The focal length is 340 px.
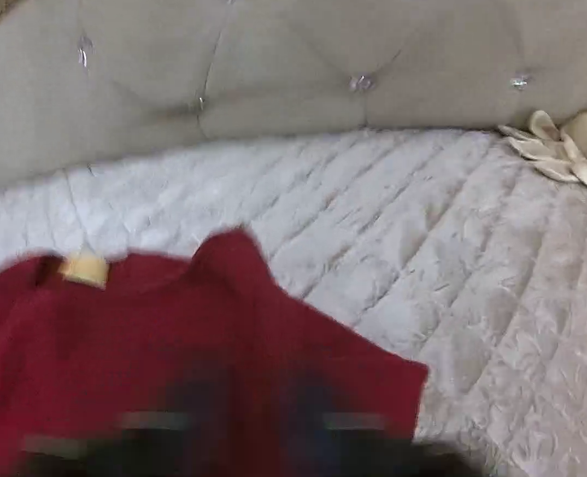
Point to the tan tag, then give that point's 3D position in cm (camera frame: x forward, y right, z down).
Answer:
(86, 269), at (19.8, -14.2, 1.9)

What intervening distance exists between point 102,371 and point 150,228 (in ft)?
0.423

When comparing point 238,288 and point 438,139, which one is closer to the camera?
point 238,288

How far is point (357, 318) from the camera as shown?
0.545 feet

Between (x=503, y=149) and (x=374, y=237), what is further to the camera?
(x=503, y=149)

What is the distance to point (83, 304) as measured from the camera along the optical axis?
0.560 feet

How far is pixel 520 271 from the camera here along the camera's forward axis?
166mm

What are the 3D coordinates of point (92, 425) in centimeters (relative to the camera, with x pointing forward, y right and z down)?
(11.6, -9.1, 8.6)

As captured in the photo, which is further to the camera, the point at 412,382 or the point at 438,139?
the point at 438,139

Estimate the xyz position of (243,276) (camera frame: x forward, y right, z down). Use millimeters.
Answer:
(175, -26, 20)

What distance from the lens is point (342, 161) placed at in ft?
0.836

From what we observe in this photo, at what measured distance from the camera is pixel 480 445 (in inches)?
4.45

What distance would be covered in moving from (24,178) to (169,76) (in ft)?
1.023

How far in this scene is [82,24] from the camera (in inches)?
8.76

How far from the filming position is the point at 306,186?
0.239m

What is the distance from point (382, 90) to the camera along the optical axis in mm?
257

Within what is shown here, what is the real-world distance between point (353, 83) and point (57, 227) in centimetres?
30.2

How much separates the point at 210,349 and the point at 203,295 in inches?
1.42
